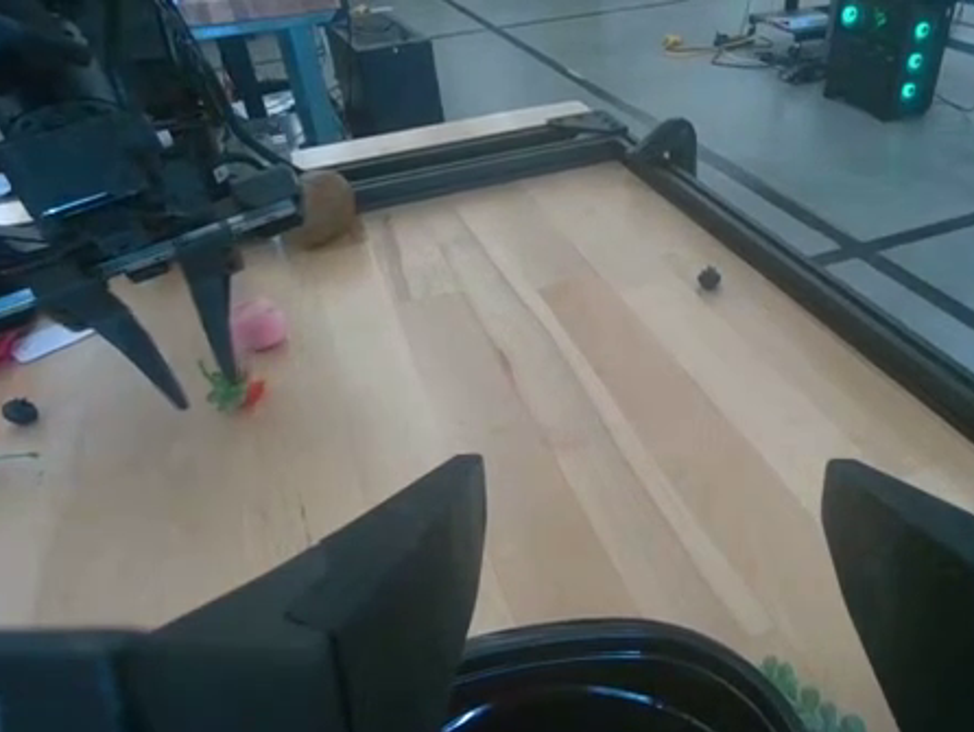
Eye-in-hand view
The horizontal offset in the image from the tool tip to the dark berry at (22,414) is 33.3 centimetres left.
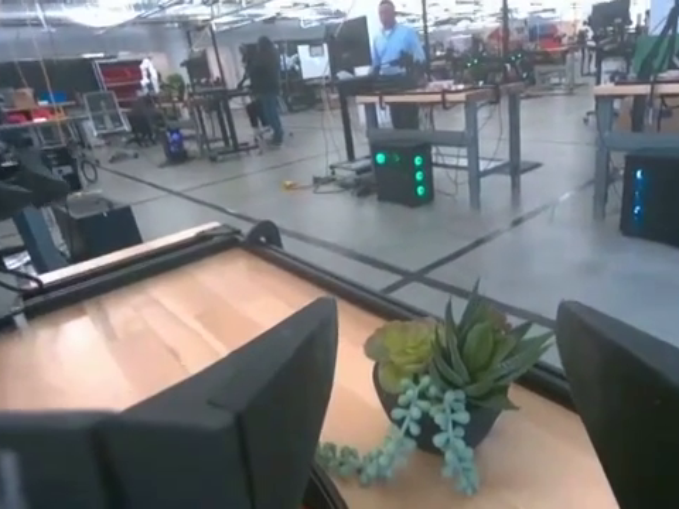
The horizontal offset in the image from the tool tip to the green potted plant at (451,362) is 2.0 centimetres right.
